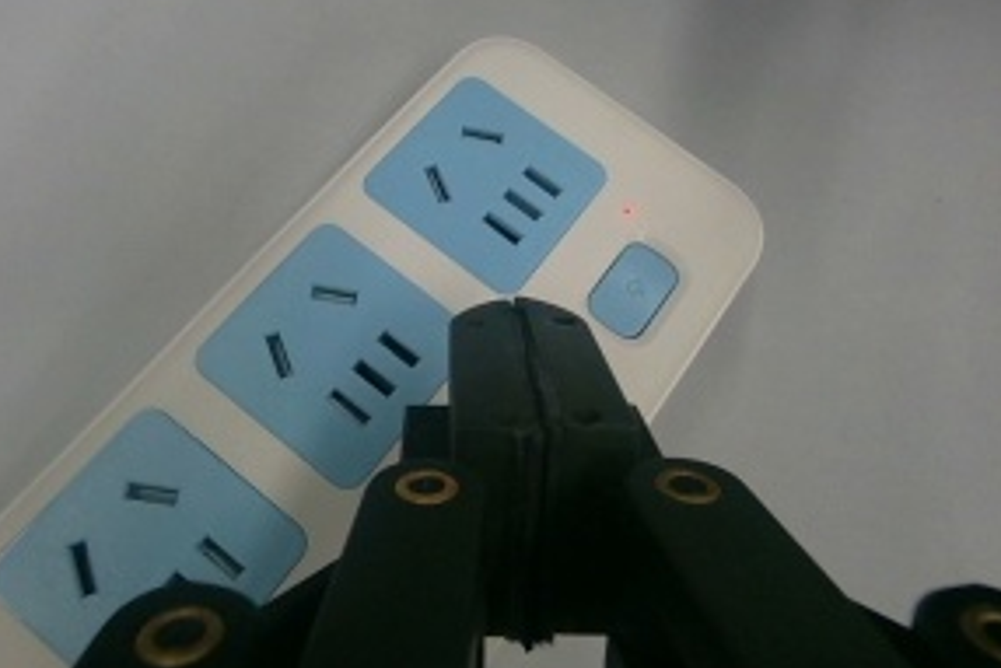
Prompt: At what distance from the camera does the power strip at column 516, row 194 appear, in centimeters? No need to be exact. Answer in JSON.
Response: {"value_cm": 14}

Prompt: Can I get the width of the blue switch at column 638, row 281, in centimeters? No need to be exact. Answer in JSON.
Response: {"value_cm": 1}

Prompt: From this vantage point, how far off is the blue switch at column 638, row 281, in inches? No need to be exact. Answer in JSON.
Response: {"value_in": 5}

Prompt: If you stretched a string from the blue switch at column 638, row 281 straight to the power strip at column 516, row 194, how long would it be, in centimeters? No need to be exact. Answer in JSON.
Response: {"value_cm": 3}

